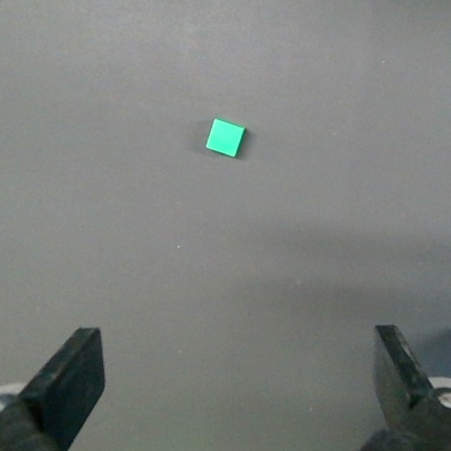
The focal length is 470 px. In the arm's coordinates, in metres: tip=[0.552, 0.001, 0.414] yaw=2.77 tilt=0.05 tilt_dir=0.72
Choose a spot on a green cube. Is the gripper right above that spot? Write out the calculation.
Green cube: pixel (226, 134)
Going straight down, the gripper lands at: (268, 188)
Error right in the picture ≈ -0.048 m
Error up in the picture ≈ 0.067 m
Picture right, in the arm's axes = (cos(yaw), sin(yaw)) = (cos(2.77), sin(2.77)) = (-0.932, 0.363)
Picture up, in the arm's axes = (-sin(yaw), cos(yaw)) = (-0.363, -0.932)
Move = error right · picture right + error up · picture up = -0.048 · (-0.932, 0.363) + 0.067 · (-0.363, -0.932) = (0.020, -0.080) m
New position = tip + move = (0.552, 0.001) + (0.020, -0.080) = (0.572, -0.079) m
Length of the move = √(0.020² + (-0.080)²) = 0.082 m
Lined up (within 0.02 m)? 0.082 ≥ 0.02, so no
